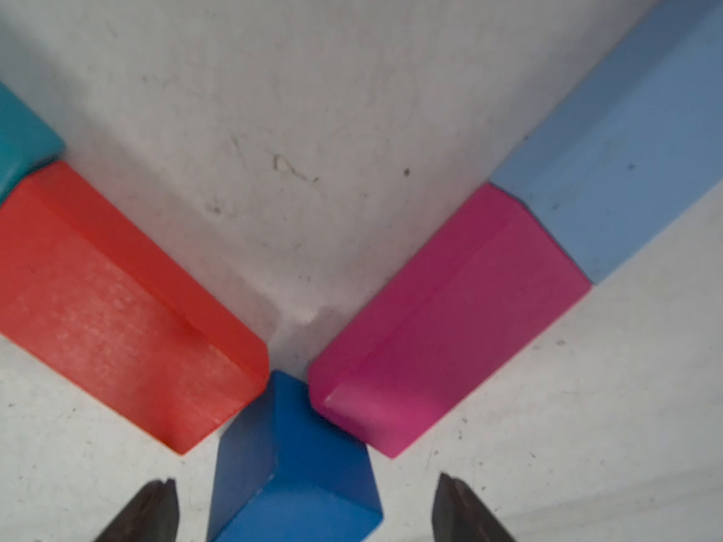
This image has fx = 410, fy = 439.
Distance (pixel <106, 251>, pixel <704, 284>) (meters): 0.145
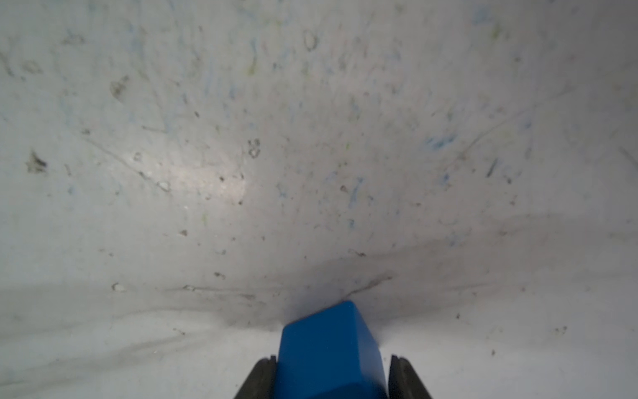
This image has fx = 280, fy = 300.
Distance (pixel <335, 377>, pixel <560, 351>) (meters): 0.108
